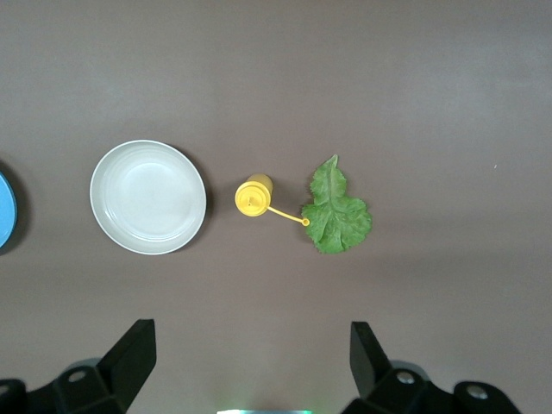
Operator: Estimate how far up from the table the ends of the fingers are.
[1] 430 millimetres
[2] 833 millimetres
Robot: 1
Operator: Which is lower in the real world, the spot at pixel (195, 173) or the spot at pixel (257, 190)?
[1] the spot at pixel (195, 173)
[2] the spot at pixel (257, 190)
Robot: 1
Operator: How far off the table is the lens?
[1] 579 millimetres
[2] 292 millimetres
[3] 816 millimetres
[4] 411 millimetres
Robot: 1
